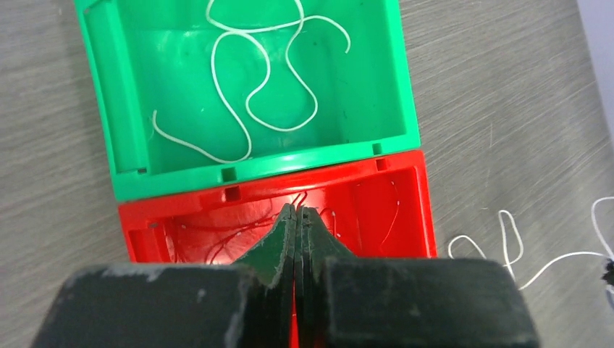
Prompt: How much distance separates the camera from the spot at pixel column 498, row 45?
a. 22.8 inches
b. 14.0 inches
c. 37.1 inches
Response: b

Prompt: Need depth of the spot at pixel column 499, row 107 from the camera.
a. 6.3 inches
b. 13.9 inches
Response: b

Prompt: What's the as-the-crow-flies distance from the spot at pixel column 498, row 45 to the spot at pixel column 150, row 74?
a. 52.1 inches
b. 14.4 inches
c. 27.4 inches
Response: b

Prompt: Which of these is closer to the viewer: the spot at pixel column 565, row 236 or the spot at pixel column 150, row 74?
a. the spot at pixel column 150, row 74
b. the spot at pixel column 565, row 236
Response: a

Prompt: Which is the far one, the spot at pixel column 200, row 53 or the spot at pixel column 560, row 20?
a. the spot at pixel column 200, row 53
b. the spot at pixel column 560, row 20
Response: b

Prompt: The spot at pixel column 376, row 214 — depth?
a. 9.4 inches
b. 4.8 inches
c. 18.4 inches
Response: a

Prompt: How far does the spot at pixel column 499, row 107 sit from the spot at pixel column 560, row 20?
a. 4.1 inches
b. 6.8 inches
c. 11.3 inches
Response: b

